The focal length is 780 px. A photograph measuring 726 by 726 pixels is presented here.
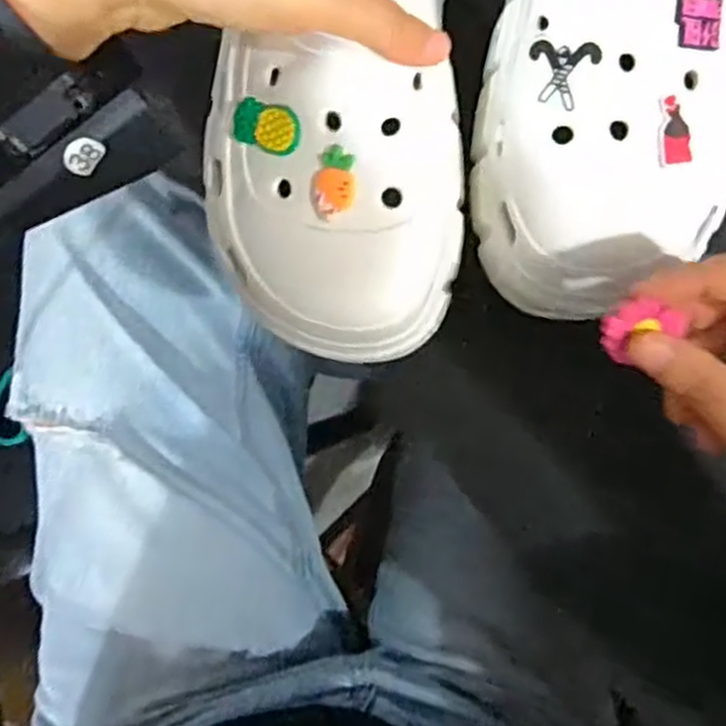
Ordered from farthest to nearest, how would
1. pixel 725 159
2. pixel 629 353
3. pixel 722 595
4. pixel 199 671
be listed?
pixel 199 671, pixel 722 595, pixel 725 159, pixel 629 353

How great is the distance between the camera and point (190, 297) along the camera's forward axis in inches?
20.09

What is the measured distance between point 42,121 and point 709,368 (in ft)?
0.775

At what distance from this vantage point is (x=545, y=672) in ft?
1.689

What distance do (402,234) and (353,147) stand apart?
39 millimetres

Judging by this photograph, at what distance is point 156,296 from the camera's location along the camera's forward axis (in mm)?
501

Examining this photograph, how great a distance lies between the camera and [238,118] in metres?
0.312

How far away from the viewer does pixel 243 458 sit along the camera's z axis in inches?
20.52

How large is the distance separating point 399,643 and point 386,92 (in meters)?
0.401

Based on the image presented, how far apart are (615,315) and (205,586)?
349 millimetres

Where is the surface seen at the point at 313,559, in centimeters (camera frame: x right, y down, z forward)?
(-3.1, 13.3, 56.5)

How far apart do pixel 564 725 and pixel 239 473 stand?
0.828 ft

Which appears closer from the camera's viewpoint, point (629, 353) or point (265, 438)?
point (629, 353)

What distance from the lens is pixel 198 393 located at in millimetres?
518

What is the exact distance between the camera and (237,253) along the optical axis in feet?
1.057

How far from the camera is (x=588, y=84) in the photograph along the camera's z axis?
28.2 cm

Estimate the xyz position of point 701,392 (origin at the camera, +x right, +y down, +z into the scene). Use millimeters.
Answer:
(113, 10, 252)

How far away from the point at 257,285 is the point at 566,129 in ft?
0.452

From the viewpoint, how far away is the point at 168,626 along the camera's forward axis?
1.670ft

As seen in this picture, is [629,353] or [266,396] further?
[266,396]

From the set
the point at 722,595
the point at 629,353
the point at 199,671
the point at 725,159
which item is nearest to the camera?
the point at 629,353

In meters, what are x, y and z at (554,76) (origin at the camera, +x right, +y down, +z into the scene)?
(0.073, -0.110, 0.281)

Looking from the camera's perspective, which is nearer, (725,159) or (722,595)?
(725,159)
